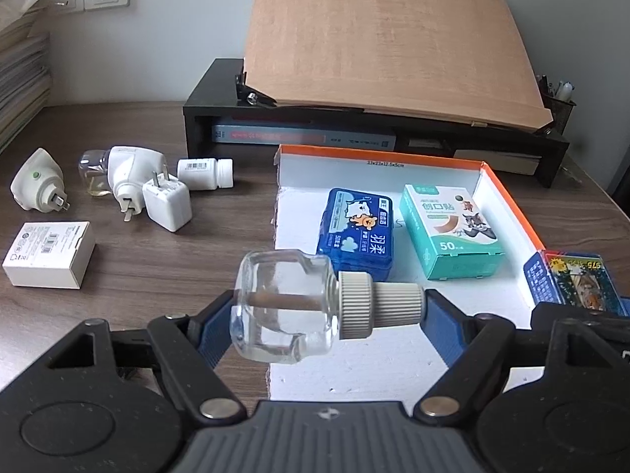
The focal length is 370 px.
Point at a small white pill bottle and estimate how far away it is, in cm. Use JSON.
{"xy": [205, 173], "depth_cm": 34.7}
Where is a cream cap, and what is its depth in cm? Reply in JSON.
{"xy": [383, 305], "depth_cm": 13.1}
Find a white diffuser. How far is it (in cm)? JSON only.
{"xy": [35, 188], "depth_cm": 27.8}
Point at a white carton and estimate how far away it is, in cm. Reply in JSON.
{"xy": [49, 253], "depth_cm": 23.5}
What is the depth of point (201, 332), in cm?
10.1
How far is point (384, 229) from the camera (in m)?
0.30
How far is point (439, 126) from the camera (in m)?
0.39
